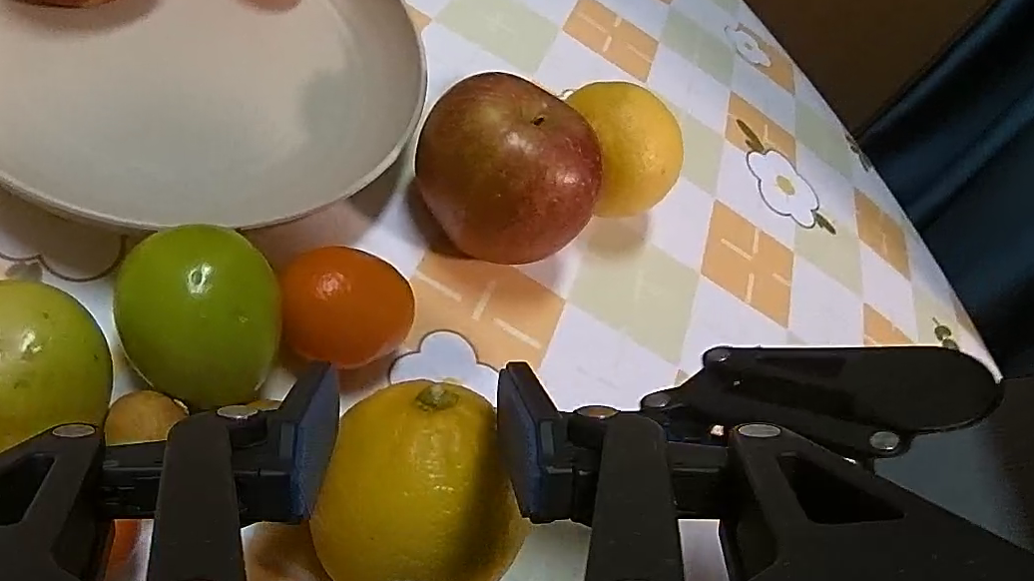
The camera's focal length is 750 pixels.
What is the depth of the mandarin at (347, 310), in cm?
22.3
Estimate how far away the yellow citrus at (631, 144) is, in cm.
30.2
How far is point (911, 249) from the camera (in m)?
0.43
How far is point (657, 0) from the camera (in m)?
0.48
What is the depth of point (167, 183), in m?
0.24
